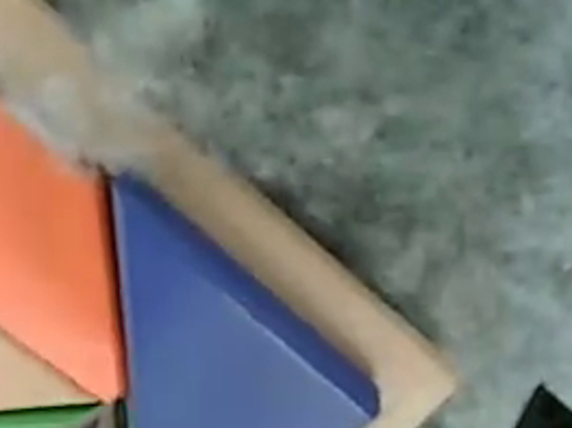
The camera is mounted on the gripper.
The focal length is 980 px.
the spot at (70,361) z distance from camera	5.4 inches.
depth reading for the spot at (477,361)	6.0 inches.
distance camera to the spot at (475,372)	6.0 inches.
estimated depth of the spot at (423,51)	5.4 inches.
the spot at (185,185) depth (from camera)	5.3 inches.
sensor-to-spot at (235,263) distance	5.4 inches.
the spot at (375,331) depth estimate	5.5 inches.
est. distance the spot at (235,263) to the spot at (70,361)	1.1 inches.
